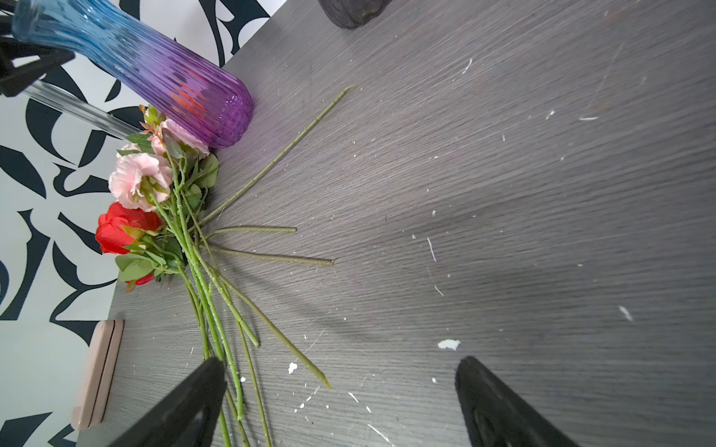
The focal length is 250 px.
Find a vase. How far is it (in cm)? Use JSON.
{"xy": [182, 84], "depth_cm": 32.7}
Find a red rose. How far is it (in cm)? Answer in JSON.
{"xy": [113, 238], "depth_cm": 34.0}
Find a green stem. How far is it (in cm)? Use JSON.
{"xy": [239, 193], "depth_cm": 34.6}
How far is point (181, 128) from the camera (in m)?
0.368
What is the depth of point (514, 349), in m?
0.134
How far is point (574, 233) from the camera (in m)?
0.132
